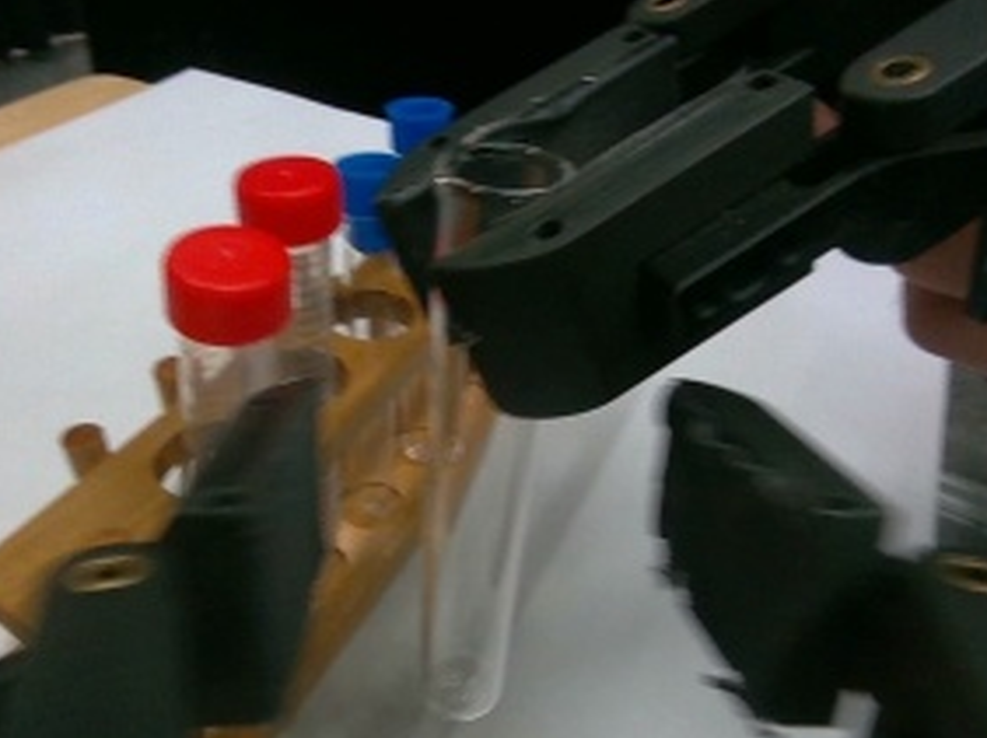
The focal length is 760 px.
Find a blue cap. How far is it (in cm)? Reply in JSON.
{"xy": [421, 113], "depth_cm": 19.2}
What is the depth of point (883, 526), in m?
0.068
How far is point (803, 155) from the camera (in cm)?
8.0
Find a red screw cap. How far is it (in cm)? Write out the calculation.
Position in the image: (225, 260)
Edge pixels: (166, 285), (288, 285)
Span in the image = 288 − 166 = 122 px
Actual span ≈ 1.9 cm
Depth = focal length × actual span ÷ span in the image = 760 × 1.9 ÷ 122 = 11.8 cm
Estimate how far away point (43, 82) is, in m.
2.120
